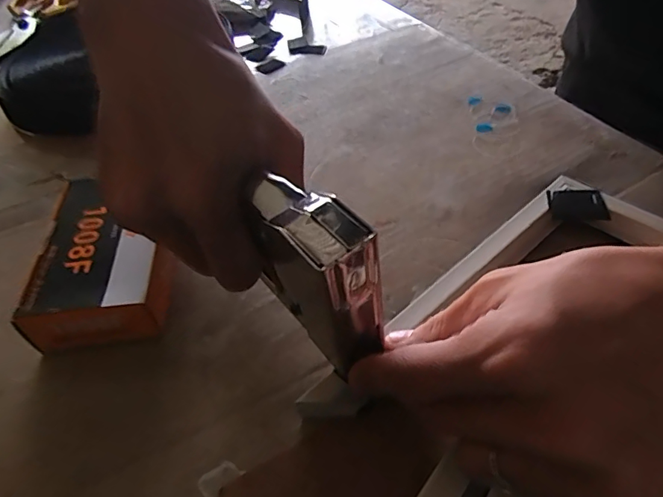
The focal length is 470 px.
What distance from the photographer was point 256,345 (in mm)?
238

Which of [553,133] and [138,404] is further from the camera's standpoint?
[553,133]

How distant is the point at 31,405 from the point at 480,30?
248.9 centimetres

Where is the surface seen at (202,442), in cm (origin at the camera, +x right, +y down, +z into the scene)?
(-5.5, 8.4, 20.6)

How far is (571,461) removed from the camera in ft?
0.384

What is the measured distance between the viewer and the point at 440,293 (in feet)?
0.750

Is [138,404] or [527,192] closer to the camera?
[138,404]

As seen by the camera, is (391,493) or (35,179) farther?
(35,179)

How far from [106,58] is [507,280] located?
18.1 cm

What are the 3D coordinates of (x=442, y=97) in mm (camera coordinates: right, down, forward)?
(90, -121, 371)

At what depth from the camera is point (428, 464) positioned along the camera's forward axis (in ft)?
0.593

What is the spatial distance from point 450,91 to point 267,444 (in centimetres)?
29.9

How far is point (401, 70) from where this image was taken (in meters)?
0.402

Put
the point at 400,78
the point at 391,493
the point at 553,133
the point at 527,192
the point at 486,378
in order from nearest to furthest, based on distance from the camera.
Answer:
the point at 486,378 < the point at 391,493 < the point at 527,192 < the point at 553,133 < the point at 400,78

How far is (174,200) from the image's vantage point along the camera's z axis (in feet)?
0.573

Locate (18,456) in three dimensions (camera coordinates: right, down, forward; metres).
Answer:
(-0.134, 0.090, 0.208)

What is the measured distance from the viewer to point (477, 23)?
7.566 feet

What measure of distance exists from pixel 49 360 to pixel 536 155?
31.1cm

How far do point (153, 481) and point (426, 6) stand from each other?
9.425 feet

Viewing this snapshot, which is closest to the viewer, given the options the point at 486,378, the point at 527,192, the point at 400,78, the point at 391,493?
the point at 486,378

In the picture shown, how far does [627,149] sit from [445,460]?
25.0 centimetres

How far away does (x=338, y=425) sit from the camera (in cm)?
19.9

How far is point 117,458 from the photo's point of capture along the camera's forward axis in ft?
0.667
